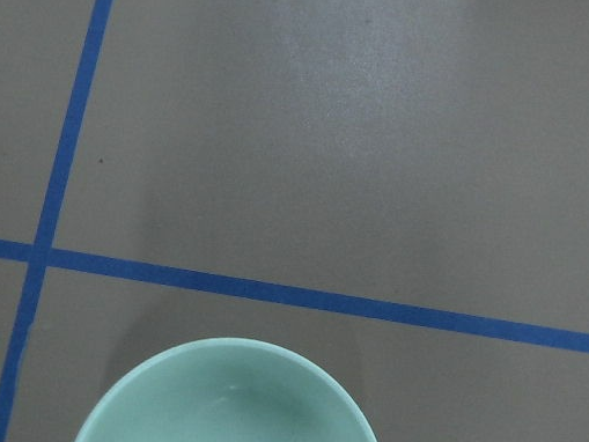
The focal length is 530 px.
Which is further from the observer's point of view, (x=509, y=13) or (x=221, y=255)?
(x=509, y=13)

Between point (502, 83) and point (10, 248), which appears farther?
point (502, 83)

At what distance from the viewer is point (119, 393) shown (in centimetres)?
22.5

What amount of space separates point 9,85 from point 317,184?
0.183m

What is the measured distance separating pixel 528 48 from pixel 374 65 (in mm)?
91

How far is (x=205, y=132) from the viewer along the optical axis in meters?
0.299

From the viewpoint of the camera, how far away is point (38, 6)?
0.308 m

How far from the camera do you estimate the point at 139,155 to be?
296 millimetres

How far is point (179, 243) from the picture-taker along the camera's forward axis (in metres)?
0.289

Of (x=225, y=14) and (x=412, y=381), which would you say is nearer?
(x=412, y=381)

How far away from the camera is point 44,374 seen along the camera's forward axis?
0.907ft

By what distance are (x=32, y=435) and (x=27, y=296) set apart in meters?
0.071

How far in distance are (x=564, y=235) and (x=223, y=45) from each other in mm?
219

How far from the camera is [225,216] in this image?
29.2cm

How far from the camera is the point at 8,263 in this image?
285mm

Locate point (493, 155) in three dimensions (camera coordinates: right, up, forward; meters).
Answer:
(0.112, 0.037, 0.301)

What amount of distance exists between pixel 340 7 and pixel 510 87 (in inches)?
4.28

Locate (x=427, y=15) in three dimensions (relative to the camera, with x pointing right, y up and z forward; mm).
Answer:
(78, 121, 313)

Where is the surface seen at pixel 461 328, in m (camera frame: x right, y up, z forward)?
(0.089, -0.057, 0.286)

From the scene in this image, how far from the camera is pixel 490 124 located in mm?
304
